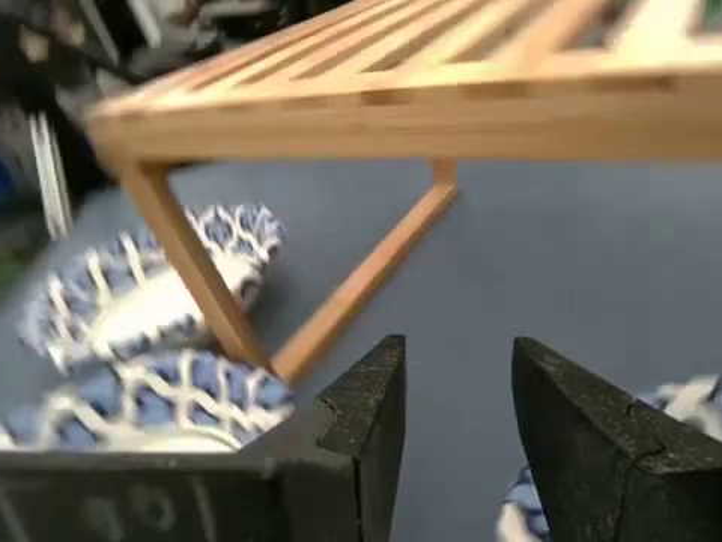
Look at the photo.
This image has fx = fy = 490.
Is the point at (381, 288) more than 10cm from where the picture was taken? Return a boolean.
True
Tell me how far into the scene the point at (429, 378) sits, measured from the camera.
Roughly 25.8cm.
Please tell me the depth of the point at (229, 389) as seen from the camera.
About 25.5cm from the camera.
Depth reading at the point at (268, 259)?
The camera is 33.1cm from the point at (268, 259).
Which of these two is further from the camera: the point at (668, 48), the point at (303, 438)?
The more distant is the point at (668, 48).
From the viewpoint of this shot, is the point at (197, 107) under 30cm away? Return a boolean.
True
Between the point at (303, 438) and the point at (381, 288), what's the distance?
Best guess: 26.9cm.
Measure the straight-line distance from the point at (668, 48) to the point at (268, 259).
About 27.3cm apart.
